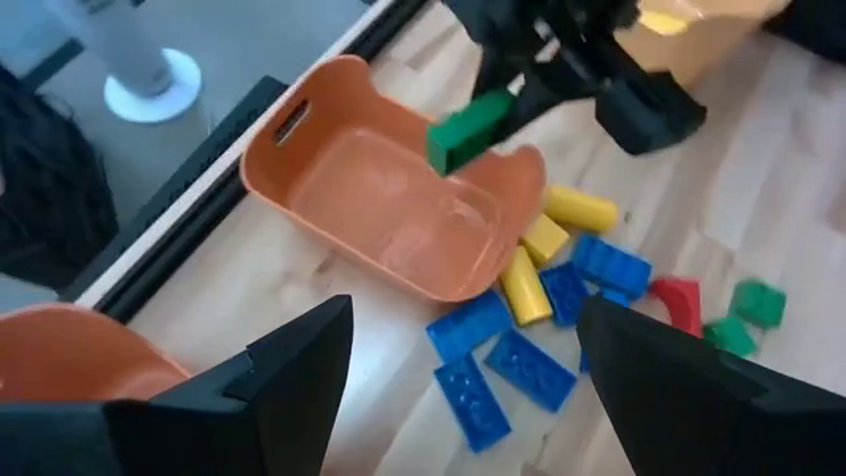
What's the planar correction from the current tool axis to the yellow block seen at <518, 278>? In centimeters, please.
Right by 6.3 cm, down by 9.0 cm.
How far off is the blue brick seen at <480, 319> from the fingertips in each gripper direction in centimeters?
Right by 3.1 cm, down by 11.8 cm, forward by 20.1 cm.
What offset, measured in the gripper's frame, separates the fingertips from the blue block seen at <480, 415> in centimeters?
Right by 2.9 cm, down by 17.2 cm, forward by 15.6 cm.
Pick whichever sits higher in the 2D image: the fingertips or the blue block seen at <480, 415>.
The fingertips.
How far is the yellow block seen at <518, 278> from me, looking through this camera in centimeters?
34.6 cm.
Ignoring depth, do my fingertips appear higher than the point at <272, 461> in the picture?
Yes.
